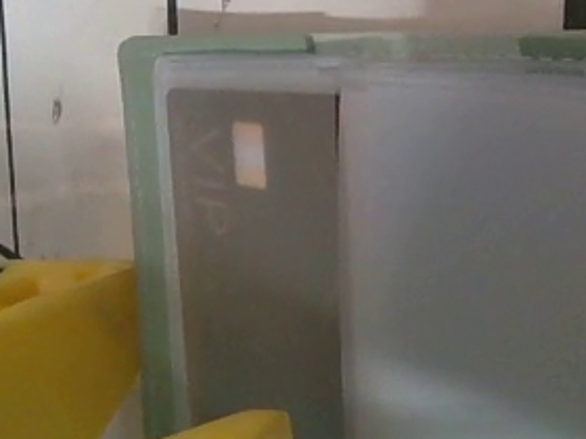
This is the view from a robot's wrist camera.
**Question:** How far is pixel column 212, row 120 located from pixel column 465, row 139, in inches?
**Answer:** about 2.3 in

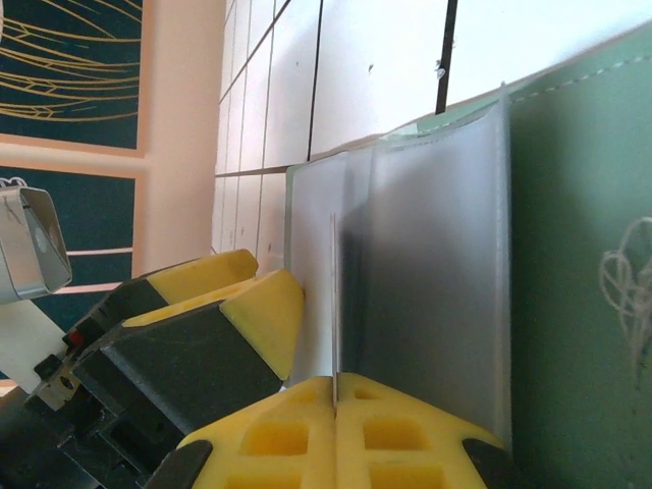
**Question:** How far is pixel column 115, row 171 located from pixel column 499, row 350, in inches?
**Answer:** about 24.6 in

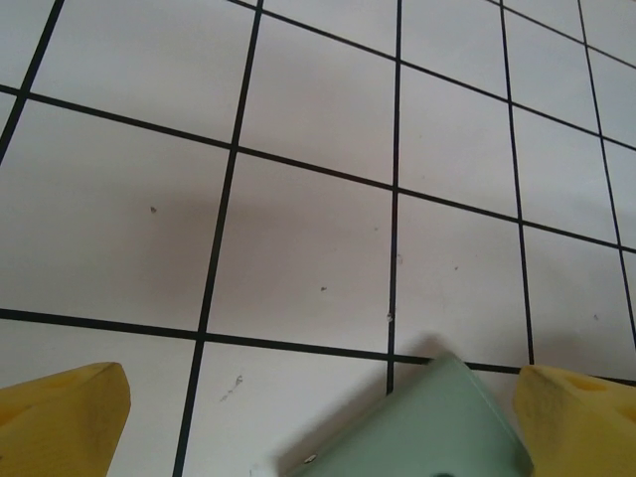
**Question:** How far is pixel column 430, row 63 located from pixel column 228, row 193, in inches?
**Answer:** about 7.3 in

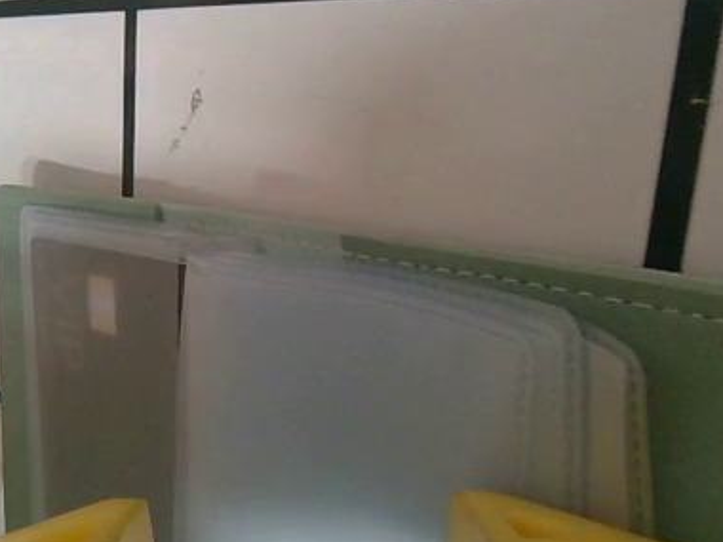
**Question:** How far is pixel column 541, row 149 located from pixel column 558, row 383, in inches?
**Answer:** about 1.1 in

